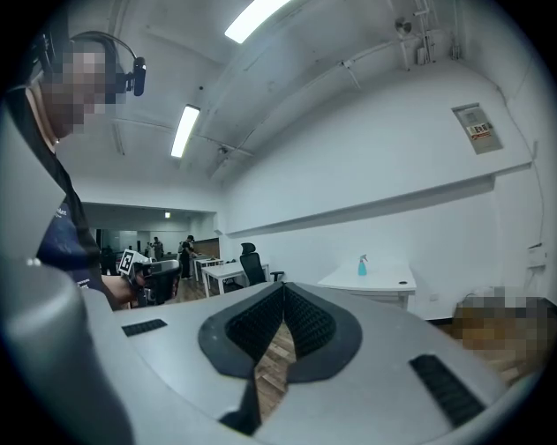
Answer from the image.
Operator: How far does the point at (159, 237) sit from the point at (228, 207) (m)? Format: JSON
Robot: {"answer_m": 4.48}
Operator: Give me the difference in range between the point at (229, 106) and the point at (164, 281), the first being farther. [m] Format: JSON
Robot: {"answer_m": 1.42}
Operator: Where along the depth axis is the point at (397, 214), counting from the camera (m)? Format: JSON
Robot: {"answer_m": 1.10}
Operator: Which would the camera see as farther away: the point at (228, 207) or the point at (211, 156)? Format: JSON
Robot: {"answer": "point at (228, 207)"}
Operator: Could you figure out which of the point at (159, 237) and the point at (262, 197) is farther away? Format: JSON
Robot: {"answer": "point at (159, 237)"}
